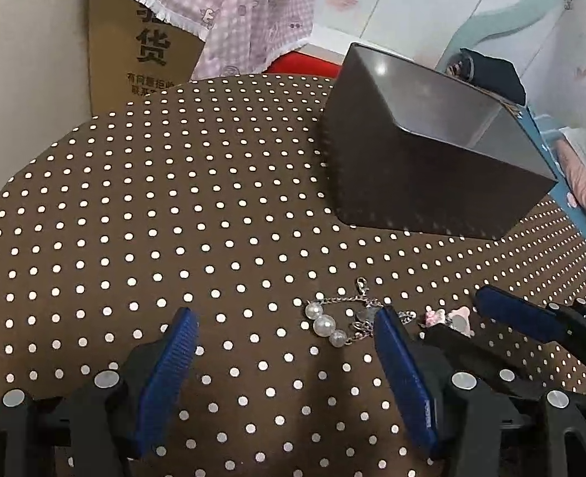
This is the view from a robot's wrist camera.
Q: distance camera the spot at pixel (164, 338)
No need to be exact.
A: Approximately 4 inches.
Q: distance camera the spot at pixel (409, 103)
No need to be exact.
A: Approximately 9 inches.
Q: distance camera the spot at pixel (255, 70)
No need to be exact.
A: Approximately 35 inches.
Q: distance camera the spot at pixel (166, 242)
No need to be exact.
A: Approximately 6 inches.
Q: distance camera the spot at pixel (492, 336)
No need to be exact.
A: Approximately 7 inches.
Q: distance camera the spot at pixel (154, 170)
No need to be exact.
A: Approximately 7 inches.
